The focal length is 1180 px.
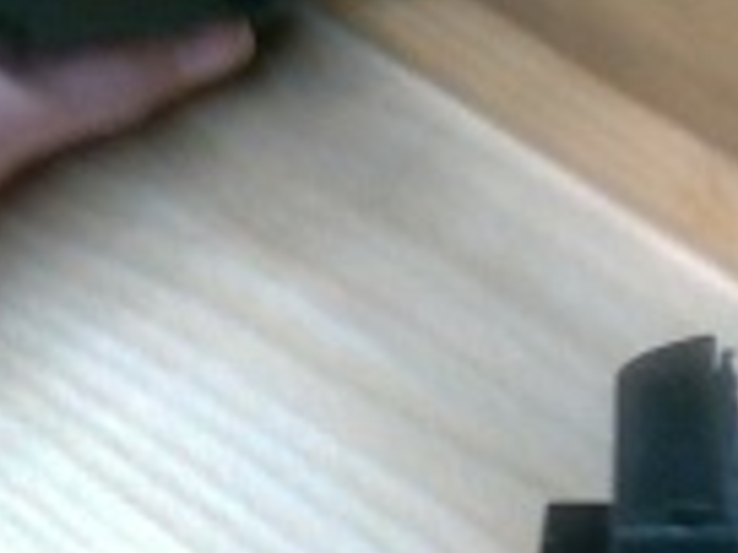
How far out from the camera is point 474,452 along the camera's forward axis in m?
0.241

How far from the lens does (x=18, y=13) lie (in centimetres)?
20.8

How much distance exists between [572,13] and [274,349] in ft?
0.360

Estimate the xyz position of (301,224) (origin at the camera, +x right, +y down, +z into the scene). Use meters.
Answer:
(-0.013, -0.011, 0.274)

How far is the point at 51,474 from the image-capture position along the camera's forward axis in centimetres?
25.1

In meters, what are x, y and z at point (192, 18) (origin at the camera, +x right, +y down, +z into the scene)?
(-0.031, -0.047, 0.237)

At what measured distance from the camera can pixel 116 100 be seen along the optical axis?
9.66 inches

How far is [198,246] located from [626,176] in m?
0.096

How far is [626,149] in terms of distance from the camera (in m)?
0.268

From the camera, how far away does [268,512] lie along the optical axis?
0.240 meters

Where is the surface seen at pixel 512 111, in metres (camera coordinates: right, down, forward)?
(0.034, -0.038, 0.276)

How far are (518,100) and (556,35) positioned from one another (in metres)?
0.022

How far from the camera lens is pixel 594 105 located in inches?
10.81

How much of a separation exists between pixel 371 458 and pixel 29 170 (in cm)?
10.6

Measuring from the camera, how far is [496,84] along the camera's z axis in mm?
281

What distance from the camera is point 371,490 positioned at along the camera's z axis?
24.0cm

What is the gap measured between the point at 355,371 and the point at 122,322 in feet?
0.167

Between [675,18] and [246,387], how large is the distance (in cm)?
13.5
